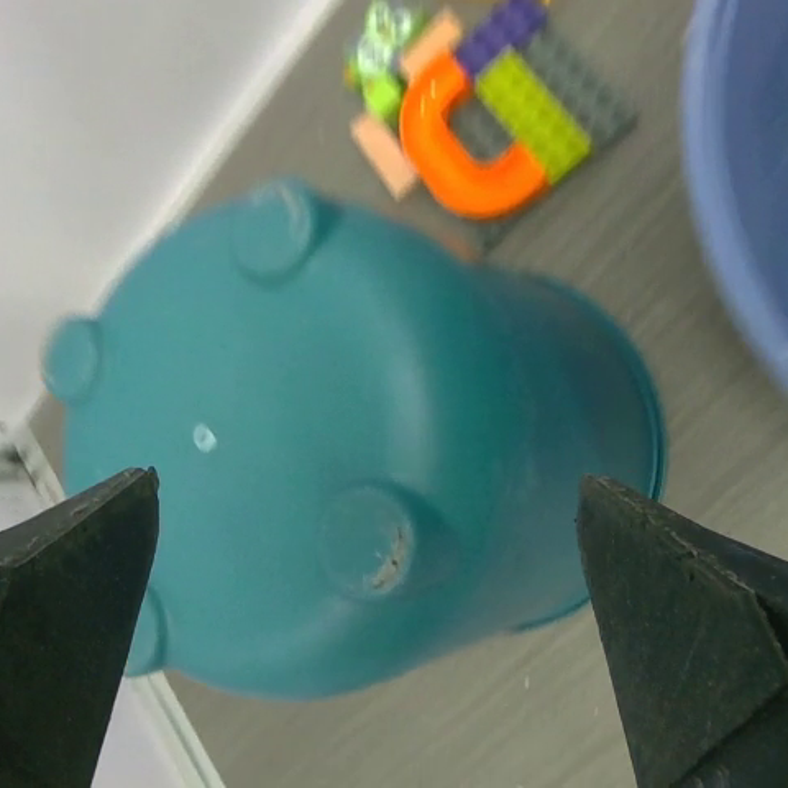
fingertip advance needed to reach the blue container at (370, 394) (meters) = 0.065
